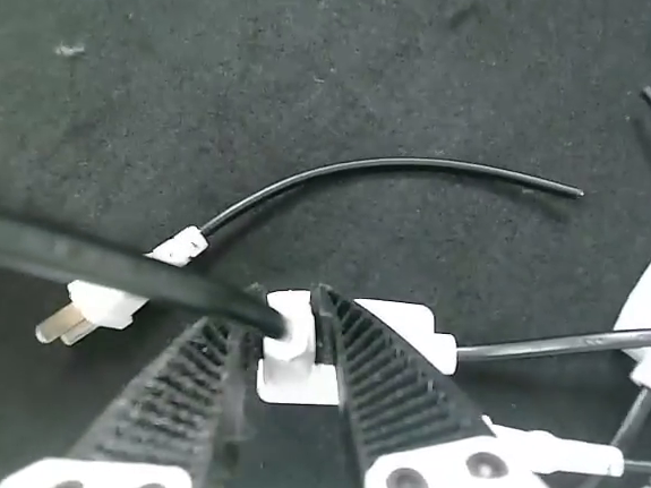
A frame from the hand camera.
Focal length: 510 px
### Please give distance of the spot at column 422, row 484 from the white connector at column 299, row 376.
approximately 5.2 centimetres

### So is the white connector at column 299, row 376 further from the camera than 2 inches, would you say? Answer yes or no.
yes

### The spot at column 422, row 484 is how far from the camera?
approximately 7.5 centimetres

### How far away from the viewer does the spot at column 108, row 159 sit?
approximately 17.8 centimetres

